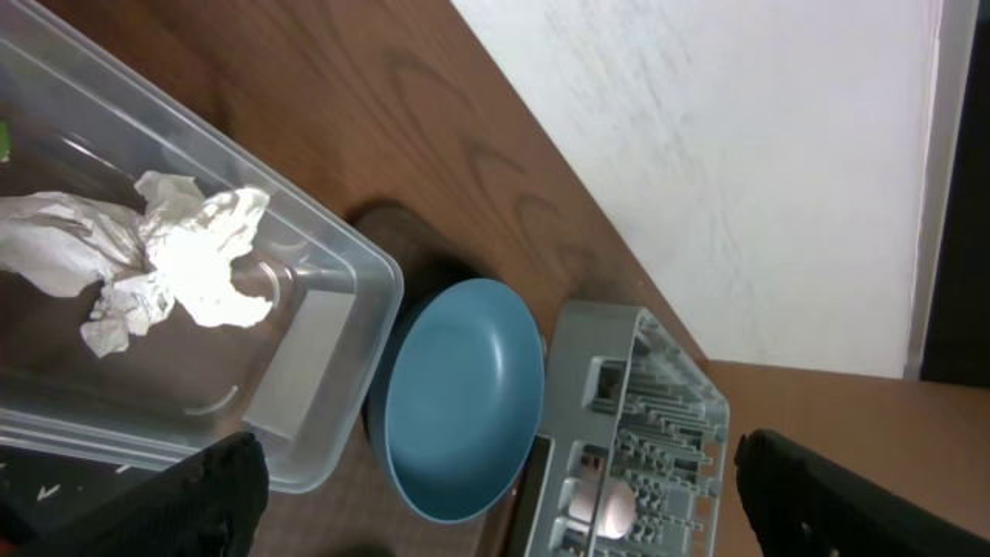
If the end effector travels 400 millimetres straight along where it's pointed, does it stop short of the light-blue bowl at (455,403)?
Nope
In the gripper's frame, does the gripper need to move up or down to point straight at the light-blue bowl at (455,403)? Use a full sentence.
For pointing at the light-blue bowl at (455,403), the required vertical shift in gripper coordinates is down.
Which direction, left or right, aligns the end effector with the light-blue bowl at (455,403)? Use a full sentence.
Compared with the jaws, the light-blue bowl at (455,403) is off to the left.
